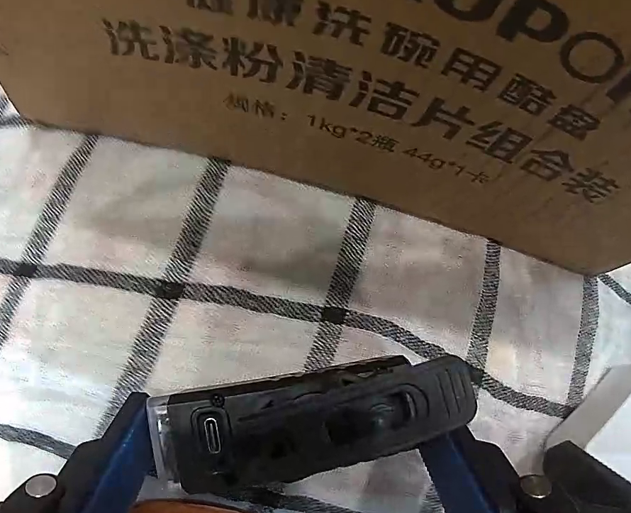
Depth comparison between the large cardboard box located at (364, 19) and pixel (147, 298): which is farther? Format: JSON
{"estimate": "pixel (147, 298)"}

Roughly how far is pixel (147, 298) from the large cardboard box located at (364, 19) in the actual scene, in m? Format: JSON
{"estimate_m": 0.097}

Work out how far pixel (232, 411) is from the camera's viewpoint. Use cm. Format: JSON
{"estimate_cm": 9.0}

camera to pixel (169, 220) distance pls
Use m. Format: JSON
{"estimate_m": 0.133}

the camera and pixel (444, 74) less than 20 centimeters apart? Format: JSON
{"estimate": true}

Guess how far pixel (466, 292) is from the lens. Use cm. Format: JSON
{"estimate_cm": 14.2}

